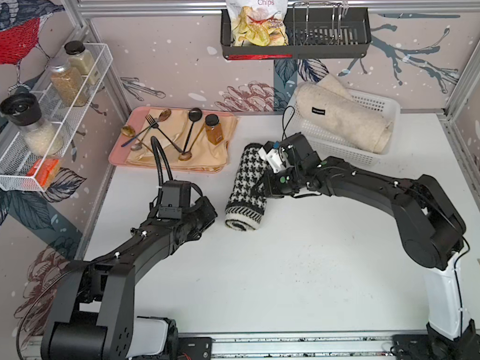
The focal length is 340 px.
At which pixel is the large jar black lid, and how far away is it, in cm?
(23, 110), 64.7 cm
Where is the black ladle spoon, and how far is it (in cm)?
(195, 115), 121.6 cm
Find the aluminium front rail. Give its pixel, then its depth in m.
(283, 357), 0.758 m
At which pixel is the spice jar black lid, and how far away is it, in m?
(79, 58), 0.821 m
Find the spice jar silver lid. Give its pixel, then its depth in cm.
(68, 83), 76.3 cm
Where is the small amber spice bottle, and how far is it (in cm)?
(214, 135), 109.9 cm
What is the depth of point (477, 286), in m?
0.862
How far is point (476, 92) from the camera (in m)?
1.155
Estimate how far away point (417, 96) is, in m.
1.227
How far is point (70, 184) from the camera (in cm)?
94.2
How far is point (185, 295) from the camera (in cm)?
82.0
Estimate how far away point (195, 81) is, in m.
1.182
